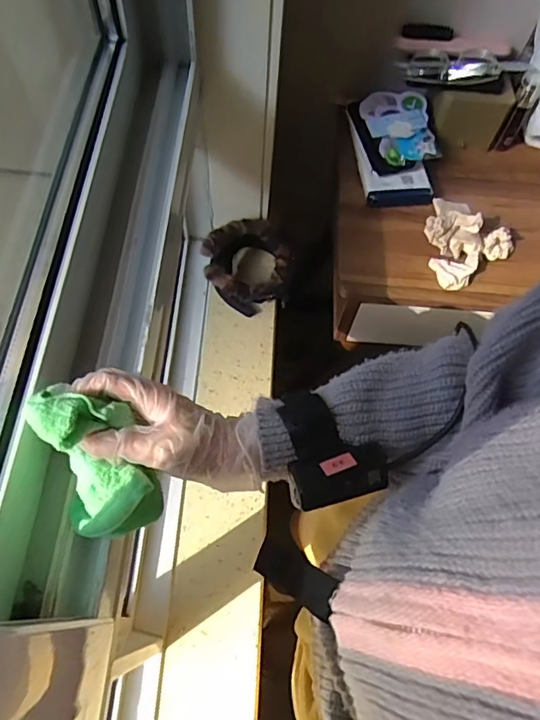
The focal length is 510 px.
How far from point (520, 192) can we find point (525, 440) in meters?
0.823

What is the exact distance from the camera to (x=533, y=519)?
0.198 metres

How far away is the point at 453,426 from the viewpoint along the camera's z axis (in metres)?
0.367

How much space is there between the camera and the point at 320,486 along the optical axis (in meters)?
0.346

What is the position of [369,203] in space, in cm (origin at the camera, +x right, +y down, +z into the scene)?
(16.7, -26.4, 85.0)

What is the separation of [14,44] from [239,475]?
0.664 metres

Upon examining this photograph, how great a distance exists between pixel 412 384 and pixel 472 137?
723mm

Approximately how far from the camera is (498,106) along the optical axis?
870 mm

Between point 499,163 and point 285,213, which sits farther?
point 285,213

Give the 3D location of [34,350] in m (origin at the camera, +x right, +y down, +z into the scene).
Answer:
(-0.183, -0.008, 0.396)

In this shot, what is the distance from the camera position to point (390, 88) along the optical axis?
892 millimetres

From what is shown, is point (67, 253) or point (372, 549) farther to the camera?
point (67, 253)

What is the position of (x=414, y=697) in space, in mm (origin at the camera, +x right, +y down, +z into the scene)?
(60, 140, 213)

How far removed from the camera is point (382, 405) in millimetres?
376

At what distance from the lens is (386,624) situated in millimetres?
227

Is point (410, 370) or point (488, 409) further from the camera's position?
point (410, 370)

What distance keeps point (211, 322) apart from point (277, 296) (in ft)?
0.417

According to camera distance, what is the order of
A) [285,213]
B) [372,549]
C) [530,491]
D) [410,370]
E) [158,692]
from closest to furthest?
[530,491], [372,549], [410,370], [158,692], [285,213]

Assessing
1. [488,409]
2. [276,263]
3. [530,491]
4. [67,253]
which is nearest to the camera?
[530,491]

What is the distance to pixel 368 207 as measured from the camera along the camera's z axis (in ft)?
2.823

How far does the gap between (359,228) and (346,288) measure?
0.403 ft

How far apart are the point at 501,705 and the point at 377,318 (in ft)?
2.310

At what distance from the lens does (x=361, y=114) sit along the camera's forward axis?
34.20 inches
